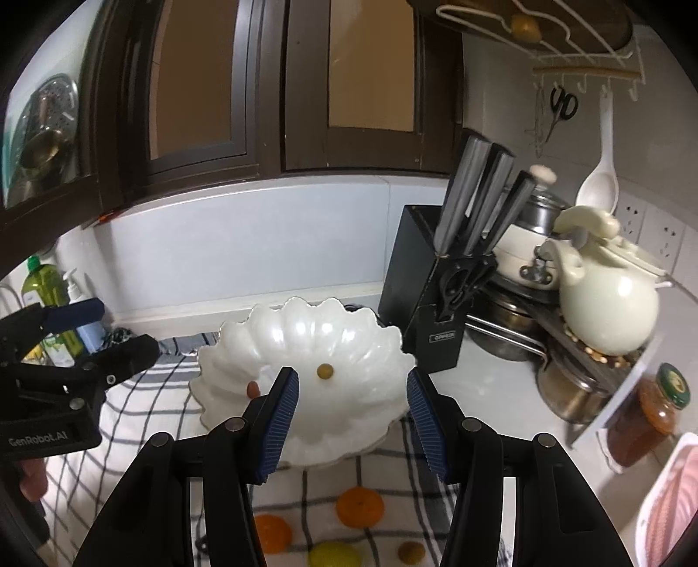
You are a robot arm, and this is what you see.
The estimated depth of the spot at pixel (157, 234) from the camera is 14.0 inches.
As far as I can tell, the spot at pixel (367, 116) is 16.3 inches from the camera.
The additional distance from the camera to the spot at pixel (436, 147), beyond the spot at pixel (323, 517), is 9.9 inches.
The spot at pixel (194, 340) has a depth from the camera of 16.8 inches.
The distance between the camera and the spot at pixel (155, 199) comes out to 14.4 inches.
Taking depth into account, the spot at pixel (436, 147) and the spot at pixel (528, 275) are 12.2 inches apart.
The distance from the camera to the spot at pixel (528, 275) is 13.4 inches.
